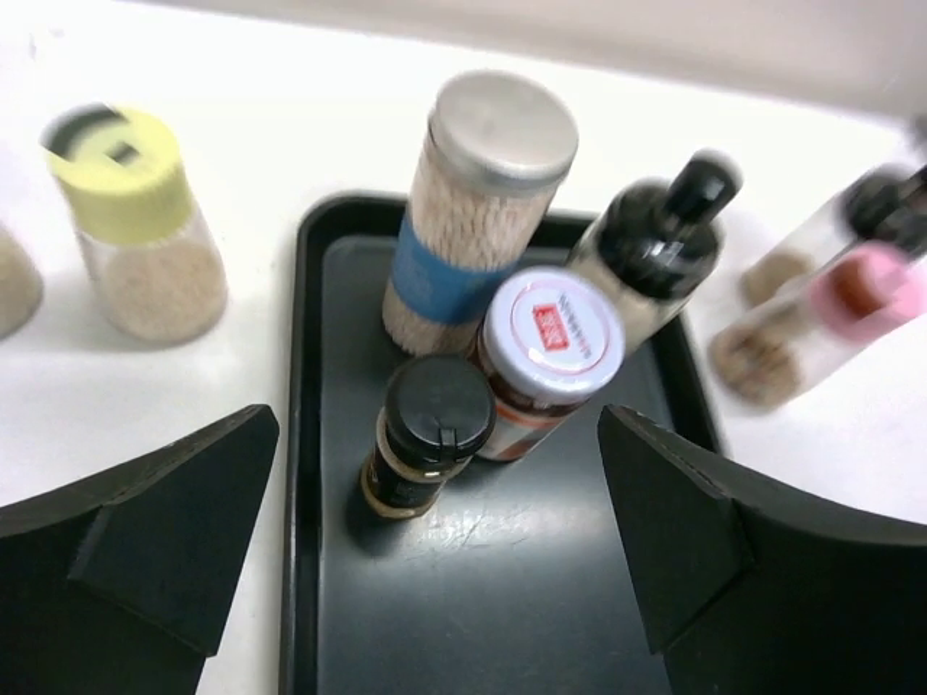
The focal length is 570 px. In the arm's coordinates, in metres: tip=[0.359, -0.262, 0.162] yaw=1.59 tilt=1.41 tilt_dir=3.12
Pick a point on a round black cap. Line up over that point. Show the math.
Round black cap: pixel (439, 397)
Going straight down, the gripper lands at: (363, 539)
Offset right in the picture ≈ 0.012 m
Offset up in the picture ≈ 0.027 m
Picture right, in the arm's axes = (cos(yaw), sin(yaw)) = (cos(1.59), sin(1.59)) = (-0.019, 1.000)
Picture up, in the arm's axes = (-sin(yaw), cos(yaw)) = (-1.000, -0.019)
Move = offset right * picture right + offset up * picture up = 0.012 * (-0.019, 1.000) + 0.027 * (-1.000, -0.019) = (-0.027, 0.011) m
Goal = tip + move = (0.359, -0.262) + (-0.027, 0.011) = (0.332, -0.251) m
Length of the move = sqrt((-0.027)^2 + 0.011^2) = 0.029 m
Lined up already (within 0.02 m)? 0.029 >= 0.02, so no
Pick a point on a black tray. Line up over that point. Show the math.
Black tray: pixel (497, 594)
Going straight down, the gripper lands at: (363, 539)
Offset right in the picture ≈ 0.068 m
Offset up in the picture ≈ -0.023 m
Picture right, in the arm's axes = (cos(yaw), sin(yaw)) = (cos(1.59), sin(1.59)) = (-0.019, 1.000)
Picture up, in the arm's axes = (-sin(yaw), cos(yaw)) = (-1.000, -0.019)
Move = offset right * picture right + offset up * picture up = 0.068 * (-0.019, 1.000) + (-0.023) * (-1.000, -0.019) = (0.022, 0.068) m
Goal = tip + move = (0.359, -0.262) + (0.022, 0.068) = (0.381, -0.194) m
Length of the move = sqrt(0.022^2 + 0.068^2) = 0.071 m
Lined up already (within 0.02 m)? 0.071 >= 0.02, so no
